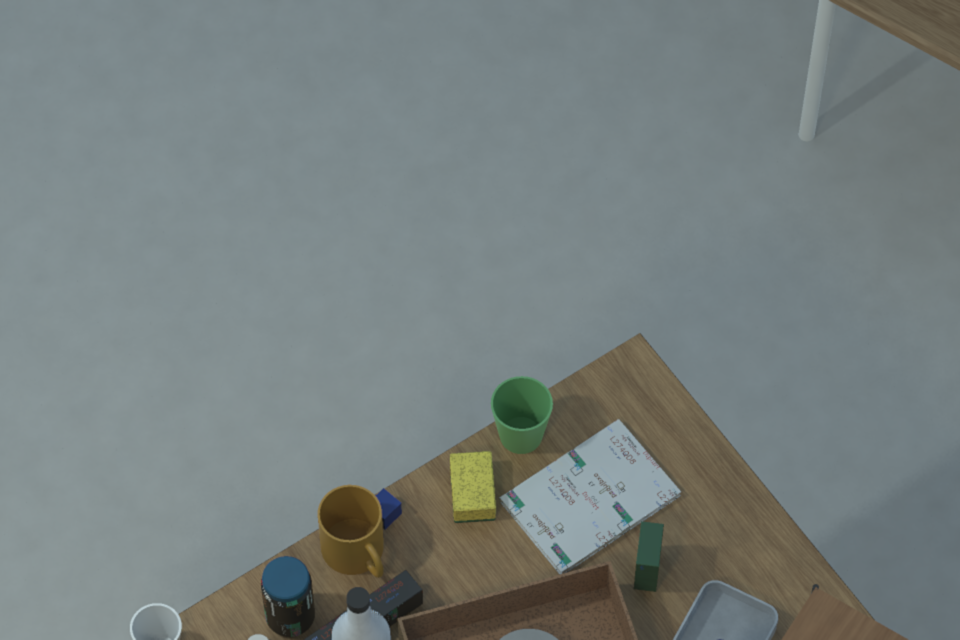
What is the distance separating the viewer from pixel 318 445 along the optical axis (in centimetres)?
541.7

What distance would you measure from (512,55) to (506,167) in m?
0.235

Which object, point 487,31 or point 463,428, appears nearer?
point 463,428

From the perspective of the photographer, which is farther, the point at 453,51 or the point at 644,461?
the point at 453,51

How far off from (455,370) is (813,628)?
4.782ft

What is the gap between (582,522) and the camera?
4.539 metres

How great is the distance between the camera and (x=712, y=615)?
4480mm

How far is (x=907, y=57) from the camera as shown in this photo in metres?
5.799

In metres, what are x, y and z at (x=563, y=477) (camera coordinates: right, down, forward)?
(0.117, 0.220, 4.574)

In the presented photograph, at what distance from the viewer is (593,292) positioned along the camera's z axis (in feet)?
18.246

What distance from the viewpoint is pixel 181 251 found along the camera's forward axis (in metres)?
5.602

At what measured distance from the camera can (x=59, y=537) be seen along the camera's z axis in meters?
5.334

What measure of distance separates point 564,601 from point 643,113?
1467 mm

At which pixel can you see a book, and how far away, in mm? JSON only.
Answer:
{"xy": [590, 497], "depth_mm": 4558}

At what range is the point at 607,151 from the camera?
5702mm

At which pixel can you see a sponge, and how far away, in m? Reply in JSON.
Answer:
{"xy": [472, 487], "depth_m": 4.536}

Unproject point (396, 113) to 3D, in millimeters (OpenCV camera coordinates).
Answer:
(-146, -362, 5741)

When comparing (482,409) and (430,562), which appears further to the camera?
(482,409)

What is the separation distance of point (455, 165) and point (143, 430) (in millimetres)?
732
